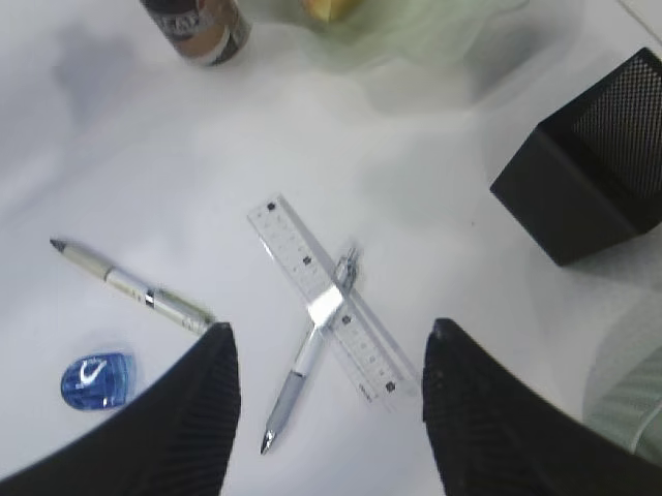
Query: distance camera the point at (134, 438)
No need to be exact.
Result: Maybe 7 centimetres.
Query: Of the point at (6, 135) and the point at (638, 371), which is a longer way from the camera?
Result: It would be the point at (6, 135).
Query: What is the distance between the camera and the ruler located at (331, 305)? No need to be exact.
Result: 34 centimetres, roughly.
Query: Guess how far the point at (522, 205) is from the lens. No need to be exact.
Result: Its depth is about 32 centimetres.
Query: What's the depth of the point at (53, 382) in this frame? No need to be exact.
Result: Maybe 36 centimetres.
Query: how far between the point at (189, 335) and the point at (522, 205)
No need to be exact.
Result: About 24 centimetres, straight-line.
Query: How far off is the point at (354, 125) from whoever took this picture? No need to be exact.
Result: It's roughly 38 centimetres from the lens.
